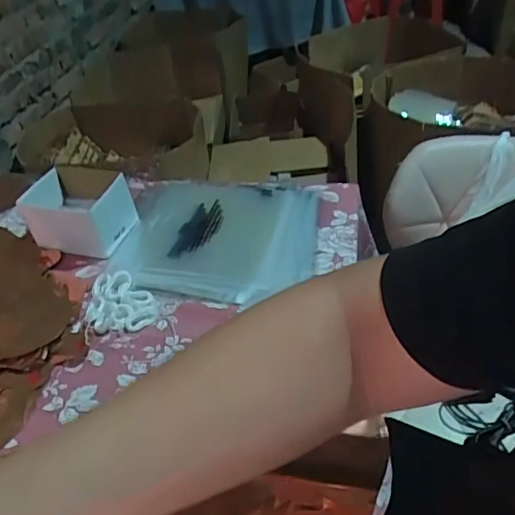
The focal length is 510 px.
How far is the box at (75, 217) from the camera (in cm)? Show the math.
Edges: (16, 209), (136, 209)
Physical size ≈ 16.5 cm
Size in pixels = 136 - 16 = 120 px
Depth = focal length * physical size / size in pixels = 510 * 16.5 / 120 = 70.1 cm
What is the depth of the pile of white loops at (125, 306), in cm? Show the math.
Edges: (84, 314), (158, 314)
Physical size ≈ 8.7 cm
Size in pixels = 158 - 84 = 74 px
Depth = focal length * physical size / size in pixels = 510 * 8.7 / 74 = 60.0 cm
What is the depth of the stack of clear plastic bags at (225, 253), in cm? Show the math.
Edges: (109, 258), (313, 273)
Physical size ≈ 27.4 cm
Size in pixels = sqrt((313 - 109)^2 + (273 - 258)^2) = 205 px
Depth = focal length * physical size / size in pixels = 510 * 27.4 / 205 = 68.2 cm
